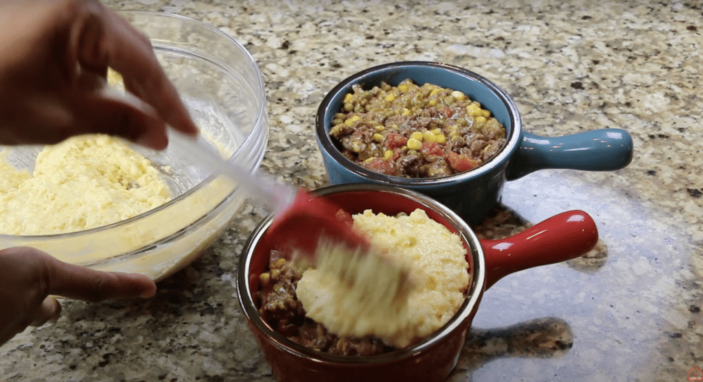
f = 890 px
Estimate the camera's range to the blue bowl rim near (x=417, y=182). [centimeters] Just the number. 52.6
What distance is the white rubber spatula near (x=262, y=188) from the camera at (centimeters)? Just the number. 47.7
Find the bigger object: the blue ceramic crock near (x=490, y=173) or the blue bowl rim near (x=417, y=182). blue ceramic crock
